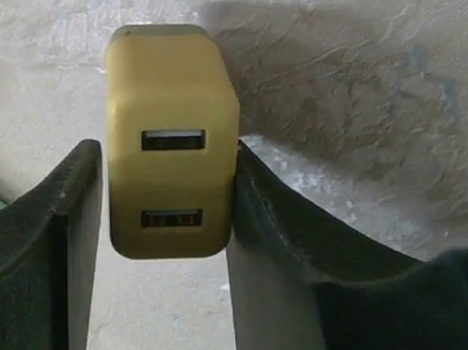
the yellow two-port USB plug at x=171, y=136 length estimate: 55 millimeters
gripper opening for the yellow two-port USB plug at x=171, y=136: 27 millimeters
